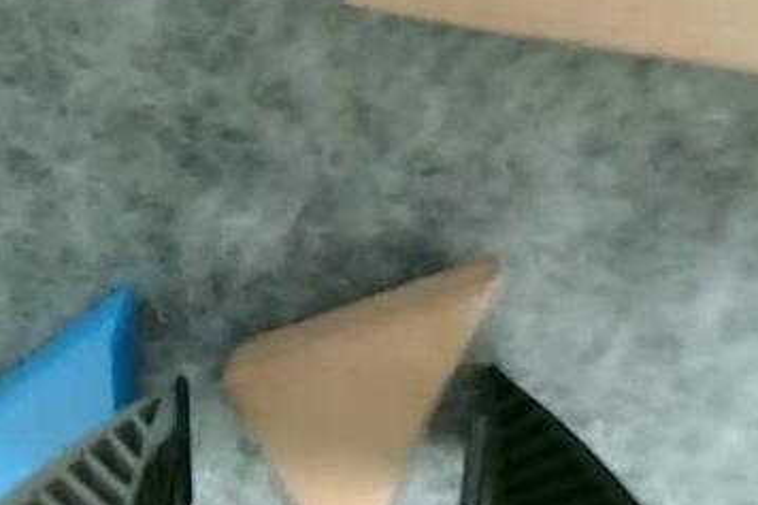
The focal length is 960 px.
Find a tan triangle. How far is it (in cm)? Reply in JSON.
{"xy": [335, 393], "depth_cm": 11.3}
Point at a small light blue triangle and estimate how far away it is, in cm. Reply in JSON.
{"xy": [71, 388], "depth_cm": 11.9}
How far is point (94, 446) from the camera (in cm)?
10.6
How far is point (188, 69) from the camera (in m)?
0.104
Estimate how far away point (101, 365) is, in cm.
11.6
